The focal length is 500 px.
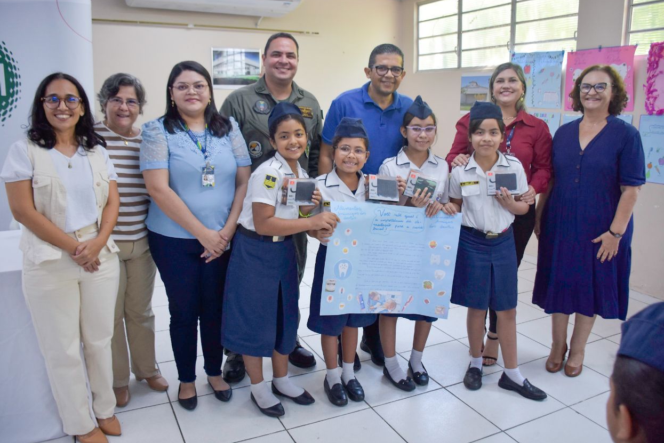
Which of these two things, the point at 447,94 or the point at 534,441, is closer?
the point at 534,441

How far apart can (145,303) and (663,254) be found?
12.4 feet

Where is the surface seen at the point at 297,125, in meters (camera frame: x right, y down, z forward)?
(-0.15, -0.43, 2.22)

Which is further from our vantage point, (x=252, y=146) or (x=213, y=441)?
(x=252, y=146)

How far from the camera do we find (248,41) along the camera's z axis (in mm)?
5810

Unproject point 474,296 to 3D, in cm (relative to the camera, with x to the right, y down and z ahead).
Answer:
(71, 38, 249)

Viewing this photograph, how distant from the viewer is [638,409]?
0.85 meters

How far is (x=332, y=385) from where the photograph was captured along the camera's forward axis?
8.21 feet

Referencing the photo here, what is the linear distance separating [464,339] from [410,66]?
14.3 ft

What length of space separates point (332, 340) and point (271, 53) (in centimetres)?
149

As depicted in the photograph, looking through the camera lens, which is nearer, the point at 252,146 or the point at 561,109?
the point at 252,146

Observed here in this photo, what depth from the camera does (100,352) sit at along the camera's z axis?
211 centimetres

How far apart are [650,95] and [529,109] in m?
1.12

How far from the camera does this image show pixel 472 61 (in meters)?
5.83

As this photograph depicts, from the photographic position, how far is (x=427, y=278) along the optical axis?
2.44 metres

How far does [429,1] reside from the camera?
20.5ft

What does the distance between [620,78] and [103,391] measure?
2882 millimetres

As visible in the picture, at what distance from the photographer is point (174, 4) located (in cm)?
514

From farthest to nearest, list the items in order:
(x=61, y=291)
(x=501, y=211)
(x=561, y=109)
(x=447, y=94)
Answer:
(x=447, y=94), (x=561, y=109), (x=501, y=211), (x=61, y=291)

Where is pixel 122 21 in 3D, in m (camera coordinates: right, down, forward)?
(-2.19, -2.09, 5.18)

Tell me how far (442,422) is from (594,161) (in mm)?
1516

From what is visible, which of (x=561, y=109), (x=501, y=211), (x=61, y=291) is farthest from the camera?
(x=561, y=109)

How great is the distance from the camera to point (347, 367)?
2546 mm
